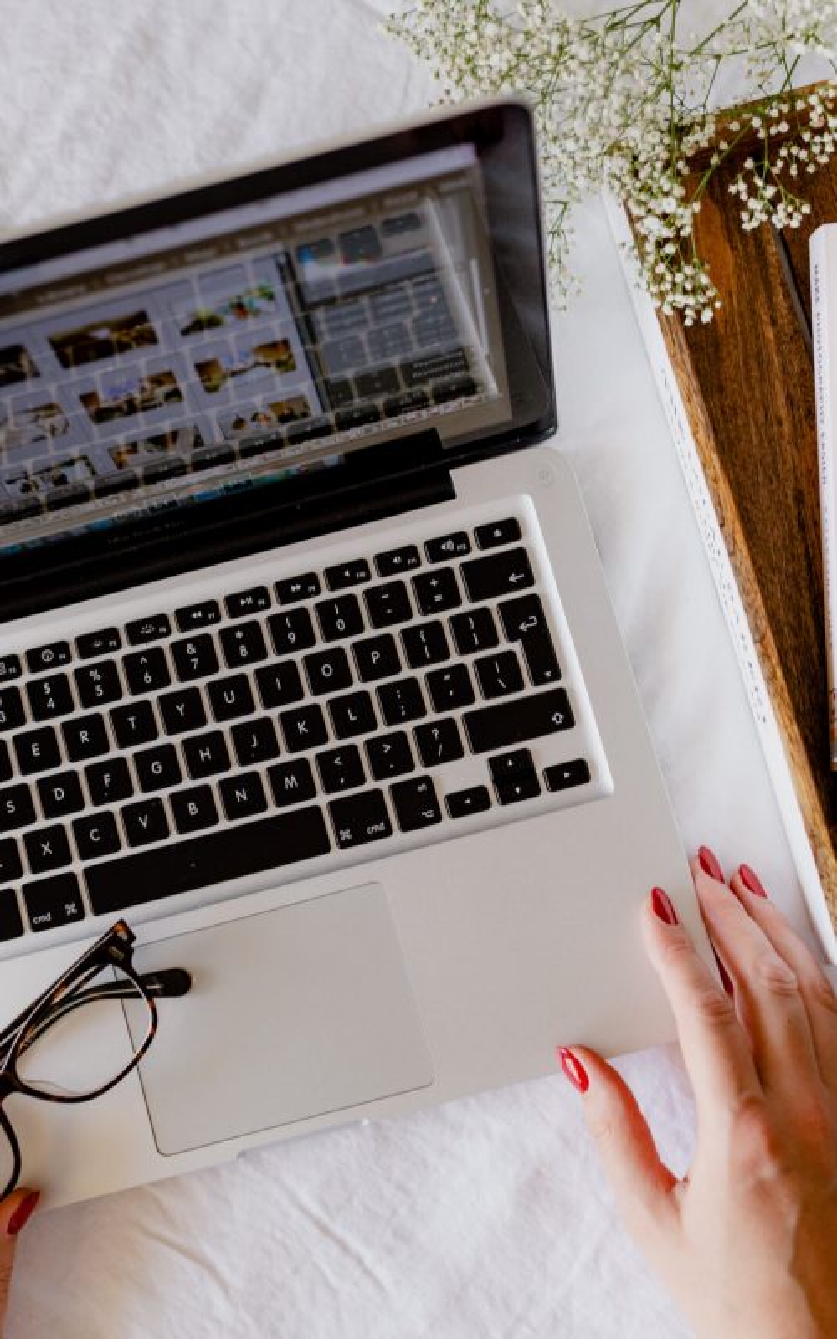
Query: What's the distance from my viewpoint to the shift key seen at (518, 720)?
Result: 595 mm
Query: depth from camera for the black keyboard key seen at (208, 859)
Result: 599 mm
Query: Checking: how far is the glasses lens seen at (82, 1038) from my camera right now?
Result: 603 mm
